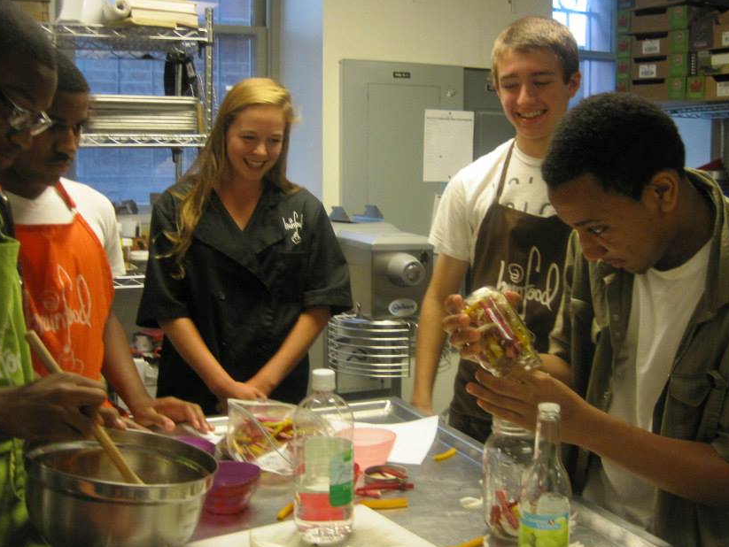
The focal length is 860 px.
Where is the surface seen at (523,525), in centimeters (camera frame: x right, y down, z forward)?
(20, 32, 108)

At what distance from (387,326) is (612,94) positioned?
1.51m

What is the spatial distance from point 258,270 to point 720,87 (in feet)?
8.28

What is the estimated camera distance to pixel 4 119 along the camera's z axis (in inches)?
46.8

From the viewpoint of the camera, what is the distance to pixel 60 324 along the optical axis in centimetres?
177

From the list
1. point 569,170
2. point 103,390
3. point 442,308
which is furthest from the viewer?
point 442,308

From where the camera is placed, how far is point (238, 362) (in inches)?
91.0

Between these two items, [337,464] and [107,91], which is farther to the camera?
[107,91]

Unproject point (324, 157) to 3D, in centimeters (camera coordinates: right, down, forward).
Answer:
(-18, -51, 379)

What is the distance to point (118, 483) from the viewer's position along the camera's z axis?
1.08 metres

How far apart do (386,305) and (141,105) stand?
1.30 m

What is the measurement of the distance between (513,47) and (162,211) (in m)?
1.03

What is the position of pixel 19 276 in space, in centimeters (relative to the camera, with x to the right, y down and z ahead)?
(-58, 1, 145)

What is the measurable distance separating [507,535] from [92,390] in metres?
0.62

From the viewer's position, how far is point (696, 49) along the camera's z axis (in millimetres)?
3862

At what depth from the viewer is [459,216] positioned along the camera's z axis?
2138mm

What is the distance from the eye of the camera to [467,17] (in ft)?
13.1

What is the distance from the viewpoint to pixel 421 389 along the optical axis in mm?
2108

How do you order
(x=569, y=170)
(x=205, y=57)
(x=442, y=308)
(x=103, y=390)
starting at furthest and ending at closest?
(x=205, y=57) > (x=442, y=308) > (x=569, y=170) > (x=103, y=390)

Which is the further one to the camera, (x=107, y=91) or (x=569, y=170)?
(x=107, y=91)

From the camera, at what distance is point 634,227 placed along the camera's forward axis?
1375mm

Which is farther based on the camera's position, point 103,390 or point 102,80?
point 102,80

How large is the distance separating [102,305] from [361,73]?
215 centimetres
